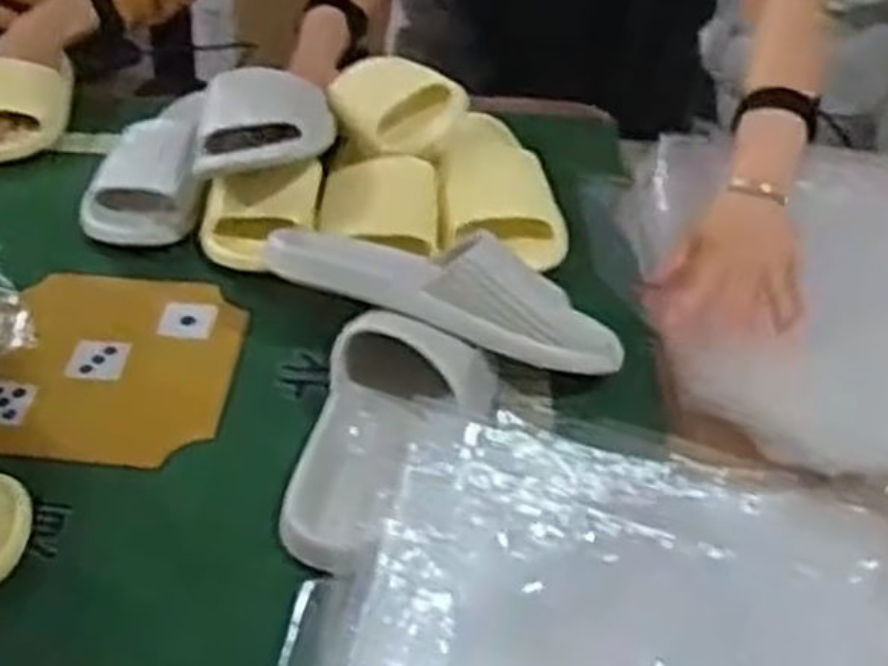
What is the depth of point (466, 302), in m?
0.757
